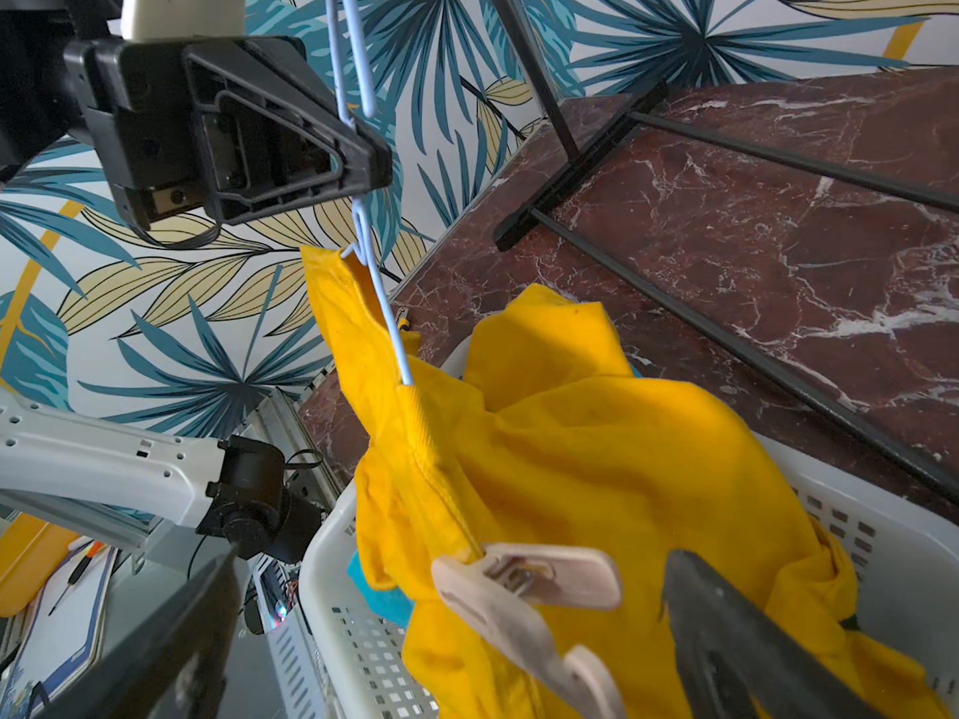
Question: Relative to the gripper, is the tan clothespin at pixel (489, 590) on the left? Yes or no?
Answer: no

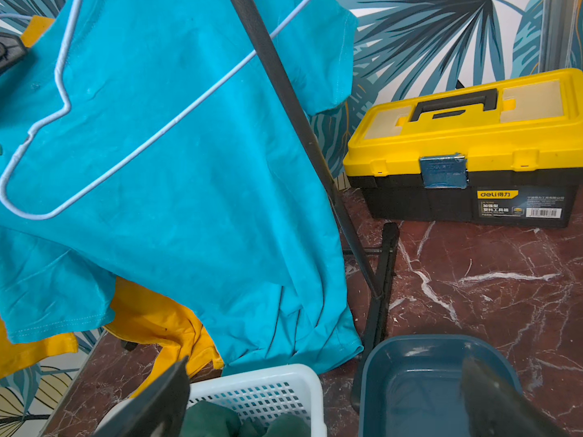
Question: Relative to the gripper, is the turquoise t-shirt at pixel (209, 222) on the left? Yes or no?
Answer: yes

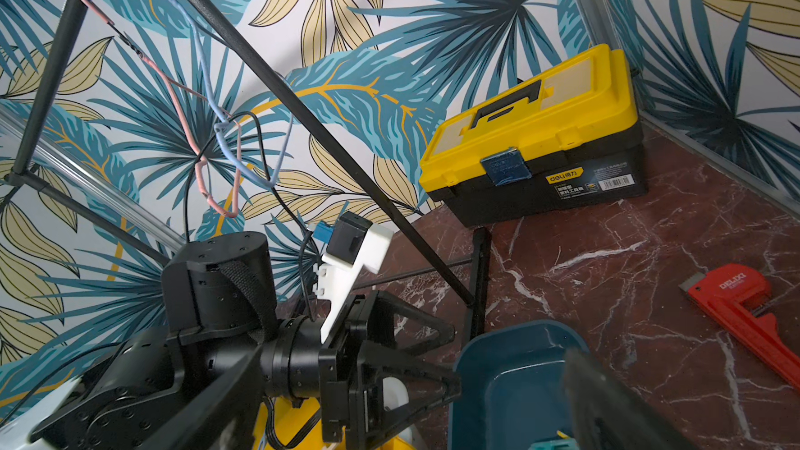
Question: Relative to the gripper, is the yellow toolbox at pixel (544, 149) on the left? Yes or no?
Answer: no

